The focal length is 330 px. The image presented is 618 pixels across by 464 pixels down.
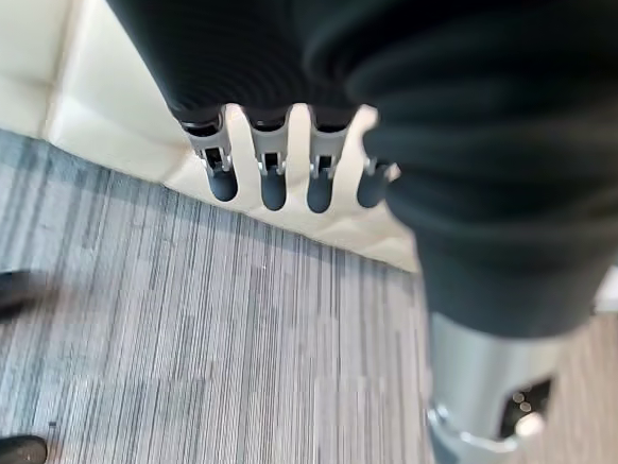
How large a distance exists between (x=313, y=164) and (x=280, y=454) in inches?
30.19

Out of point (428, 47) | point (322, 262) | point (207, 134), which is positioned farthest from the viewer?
point (322, 262)

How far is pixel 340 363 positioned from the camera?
87.1 cm

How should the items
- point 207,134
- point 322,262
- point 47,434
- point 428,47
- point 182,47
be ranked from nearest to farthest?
1. point 428,47
2. point 182,47
3. point 207,134
4. point 47,434
5. point 322,262

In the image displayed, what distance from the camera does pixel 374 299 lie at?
1.002 metres

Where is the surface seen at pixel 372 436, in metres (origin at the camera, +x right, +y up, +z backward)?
(0.178, -0.579, -0.889)

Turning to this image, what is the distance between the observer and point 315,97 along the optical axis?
0.295 ft

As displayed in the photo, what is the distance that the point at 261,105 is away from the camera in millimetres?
94

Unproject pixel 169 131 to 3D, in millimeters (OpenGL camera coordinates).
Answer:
(-211, 151, -530)

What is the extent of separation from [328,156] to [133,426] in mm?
622

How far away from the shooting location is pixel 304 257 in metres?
0.866

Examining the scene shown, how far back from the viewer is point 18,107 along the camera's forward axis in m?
0.506

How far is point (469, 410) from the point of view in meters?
0.079

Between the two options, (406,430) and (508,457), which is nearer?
(508,457)

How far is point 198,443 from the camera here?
0.612 m

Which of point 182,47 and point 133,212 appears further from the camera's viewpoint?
point 133,212

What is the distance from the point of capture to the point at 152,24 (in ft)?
0.233

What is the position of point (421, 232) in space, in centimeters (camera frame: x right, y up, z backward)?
(2.3, 0.0, -6.7)

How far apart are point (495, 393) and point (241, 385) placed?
0.706 m

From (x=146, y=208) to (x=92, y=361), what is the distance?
0.915ft

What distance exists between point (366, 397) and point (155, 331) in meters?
0.606

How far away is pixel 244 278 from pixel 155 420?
0.312m

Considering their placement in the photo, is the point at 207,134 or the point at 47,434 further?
the point at 47,434
